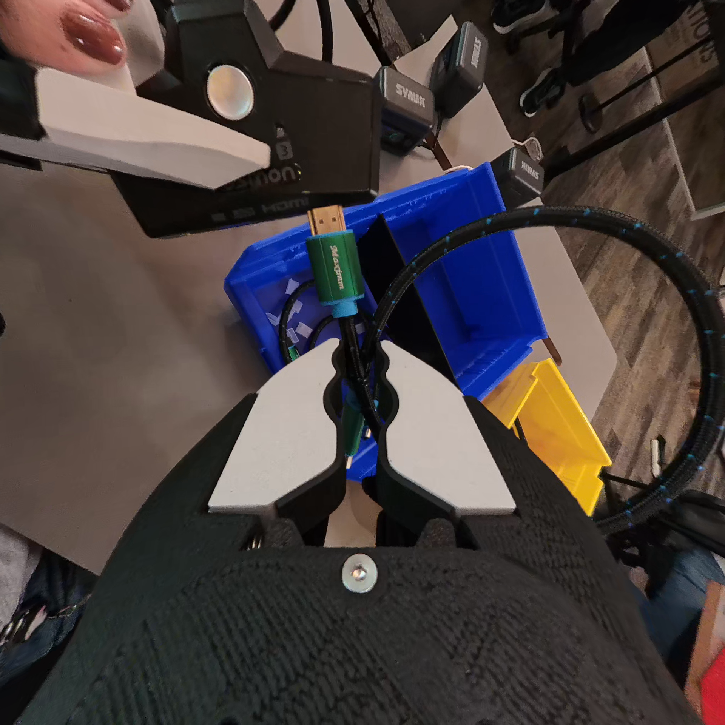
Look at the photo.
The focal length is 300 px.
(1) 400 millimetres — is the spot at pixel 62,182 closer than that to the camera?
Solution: yes
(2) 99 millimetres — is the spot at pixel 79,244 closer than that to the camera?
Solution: no
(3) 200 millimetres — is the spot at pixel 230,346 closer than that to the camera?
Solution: no
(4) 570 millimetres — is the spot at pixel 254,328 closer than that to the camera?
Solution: yes
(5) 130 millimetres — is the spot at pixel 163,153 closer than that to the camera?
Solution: yes
